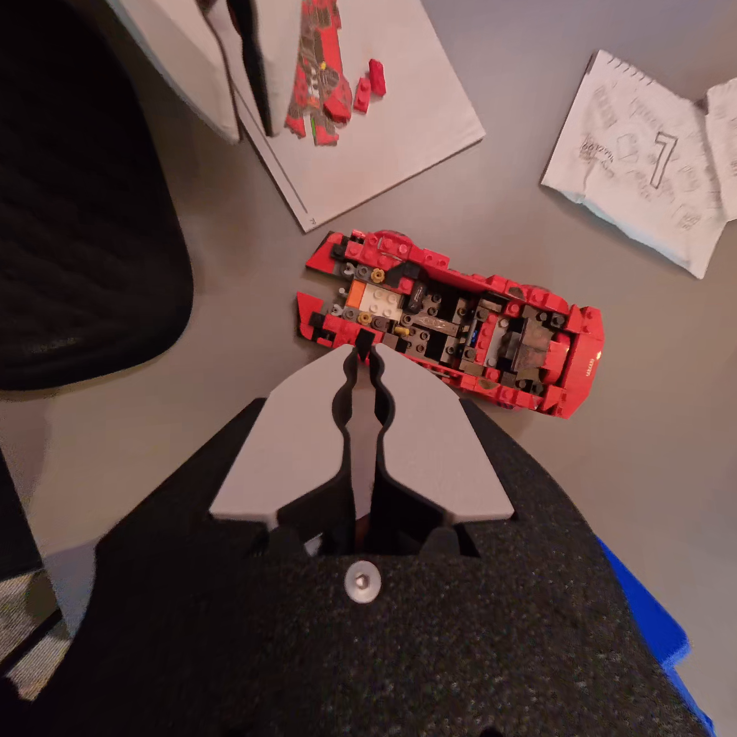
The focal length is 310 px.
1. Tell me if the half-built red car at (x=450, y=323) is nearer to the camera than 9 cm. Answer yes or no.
no
